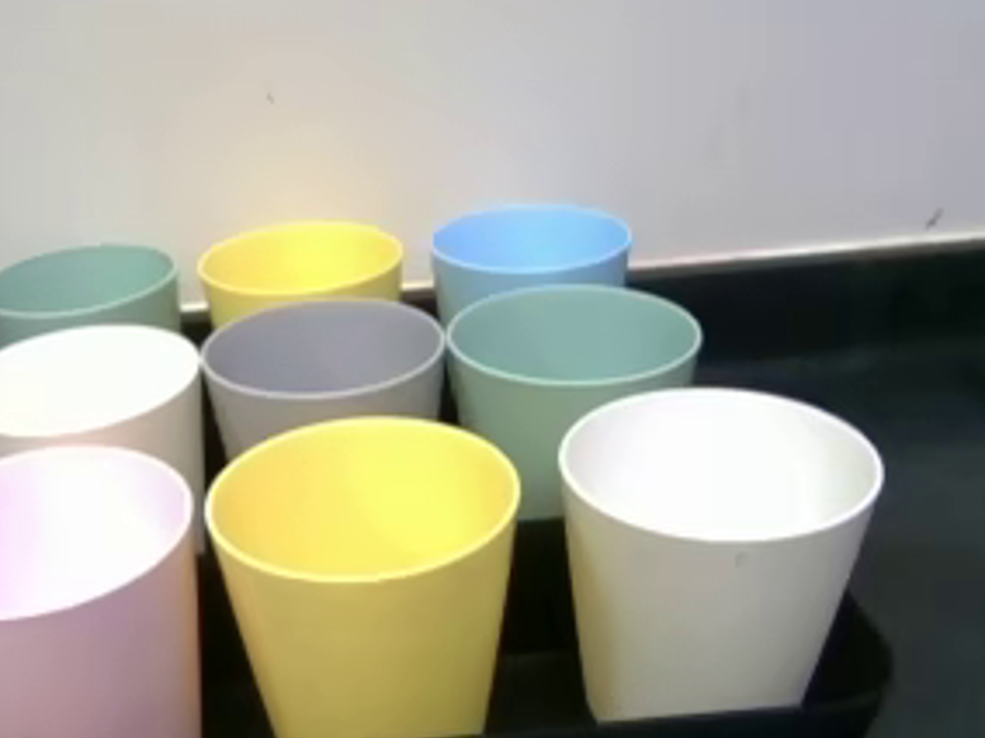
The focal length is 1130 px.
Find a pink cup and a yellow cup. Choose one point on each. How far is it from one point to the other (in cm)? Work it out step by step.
Pink cup: pixel (36, 556), depth ~ 28.6 cm
Yellow cup: pixel (365, 504), depth ~ 29.8 cm
Difference in the image plane ~ 8.5 cm
Depth difference = 29.8 - 28.6 = 1.2 cm
Total distance = sqrt(difference in the image plane**2 + depth difference**2) = sqrt(8.5**2 + 1.2**2) = 8.6 cm
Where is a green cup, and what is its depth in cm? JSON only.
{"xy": [560, 348], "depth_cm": 38.0}
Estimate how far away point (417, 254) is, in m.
0.476
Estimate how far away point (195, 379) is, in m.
0.343
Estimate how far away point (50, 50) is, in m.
0.423
